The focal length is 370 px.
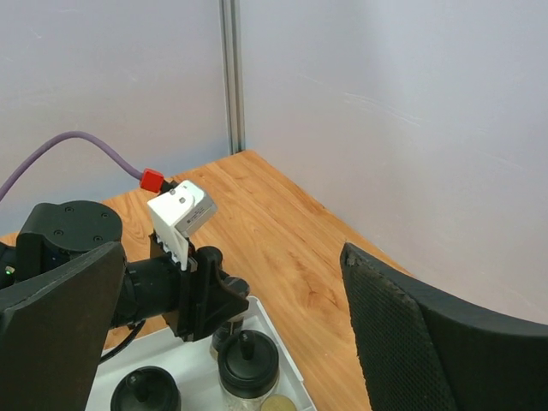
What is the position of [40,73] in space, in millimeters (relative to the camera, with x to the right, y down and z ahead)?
(-406, -230, 602)

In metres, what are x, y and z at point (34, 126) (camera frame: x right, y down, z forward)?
(-0.439, -0.146, 0.636)

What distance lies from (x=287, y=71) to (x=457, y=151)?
13.52 inches

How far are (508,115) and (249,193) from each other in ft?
1.56

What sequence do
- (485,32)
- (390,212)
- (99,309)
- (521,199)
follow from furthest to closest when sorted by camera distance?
(390,212)
(521,199)
(485,32)
(99,309)

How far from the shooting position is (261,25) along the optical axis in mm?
688

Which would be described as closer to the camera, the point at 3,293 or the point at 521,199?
the point at 3,293

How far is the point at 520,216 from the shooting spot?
1.411 ft

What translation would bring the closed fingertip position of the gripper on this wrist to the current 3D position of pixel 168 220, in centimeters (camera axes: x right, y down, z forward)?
(-7.3, -0.6, 16.3)

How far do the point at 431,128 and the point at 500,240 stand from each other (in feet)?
0.52

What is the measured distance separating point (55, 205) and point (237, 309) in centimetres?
22.7

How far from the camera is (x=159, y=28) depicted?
0.68 metres

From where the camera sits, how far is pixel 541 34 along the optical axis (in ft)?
1.16

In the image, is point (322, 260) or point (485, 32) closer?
point (485, 32)

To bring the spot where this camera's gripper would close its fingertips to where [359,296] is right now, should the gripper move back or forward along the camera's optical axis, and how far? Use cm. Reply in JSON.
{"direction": "back", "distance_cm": 2.2}

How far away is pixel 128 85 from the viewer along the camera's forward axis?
0.70m

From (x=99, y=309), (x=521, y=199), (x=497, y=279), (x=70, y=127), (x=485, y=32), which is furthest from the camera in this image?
(x=70, y=127)

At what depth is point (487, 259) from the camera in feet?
1.58

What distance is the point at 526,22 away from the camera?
14.19 inches

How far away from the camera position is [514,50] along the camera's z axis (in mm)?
376

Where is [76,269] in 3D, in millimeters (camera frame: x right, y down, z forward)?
(-61, 20, 108)

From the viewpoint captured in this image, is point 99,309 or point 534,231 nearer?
point 99,309

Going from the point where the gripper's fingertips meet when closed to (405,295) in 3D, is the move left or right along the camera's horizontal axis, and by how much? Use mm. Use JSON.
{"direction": "right", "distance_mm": 51}

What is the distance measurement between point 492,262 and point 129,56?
2.232 feet

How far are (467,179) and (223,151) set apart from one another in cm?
59.0

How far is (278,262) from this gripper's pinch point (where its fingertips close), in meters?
0.48

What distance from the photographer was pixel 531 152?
1.305 ft
